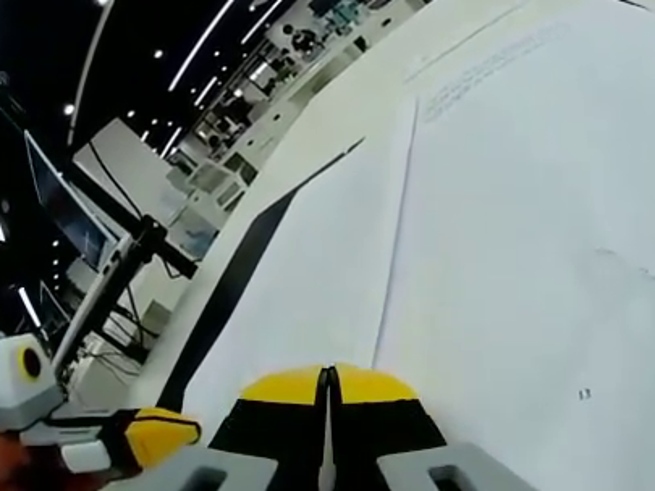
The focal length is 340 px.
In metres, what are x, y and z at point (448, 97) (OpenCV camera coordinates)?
(0.090, -0.107, 0.223)

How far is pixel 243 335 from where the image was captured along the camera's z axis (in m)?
0.234

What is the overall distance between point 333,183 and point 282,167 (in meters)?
0.309

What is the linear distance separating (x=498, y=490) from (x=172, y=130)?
5867 mm

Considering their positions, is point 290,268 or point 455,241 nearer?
point 455,241

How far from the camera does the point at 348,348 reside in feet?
0.460

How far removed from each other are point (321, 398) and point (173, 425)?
160 mm

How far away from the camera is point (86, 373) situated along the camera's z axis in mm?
1256

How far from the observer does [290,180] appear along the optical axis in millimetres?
473

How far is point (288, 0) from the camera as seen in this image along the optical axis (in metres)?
4.811

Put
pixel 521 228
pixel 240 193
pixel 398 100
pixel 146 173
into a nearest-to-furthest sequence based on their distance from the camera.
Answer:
pixel 521 228
pixel 398 100
pixel 240 193
pixel 146 173

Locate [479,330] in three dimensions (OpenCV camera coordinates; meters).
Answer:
(0.046, 0.027, 0.095)

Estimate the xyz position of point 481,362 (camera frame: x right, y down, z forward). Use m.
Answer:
(0.044, 0.034, 0.088)

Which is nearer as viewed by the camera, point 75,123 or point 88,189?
point 88,189

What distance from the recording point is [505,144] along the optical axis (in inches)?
5.53

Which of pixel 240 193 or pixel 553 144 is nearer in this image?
pixel 553 144

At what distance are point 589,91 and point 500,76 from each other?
8.4 cm

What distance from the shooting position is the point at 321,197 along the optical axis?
1.023ft

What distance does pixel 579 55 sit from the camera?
12.7cm

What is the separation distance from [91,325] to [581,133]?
1.863 feet

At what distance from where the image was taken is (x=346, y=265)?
190 mm

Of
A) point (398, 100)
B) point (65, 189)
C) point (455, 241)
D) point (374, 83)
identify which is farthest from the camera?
point (374, 83)

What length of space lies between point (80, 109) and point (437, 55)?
4500 mm
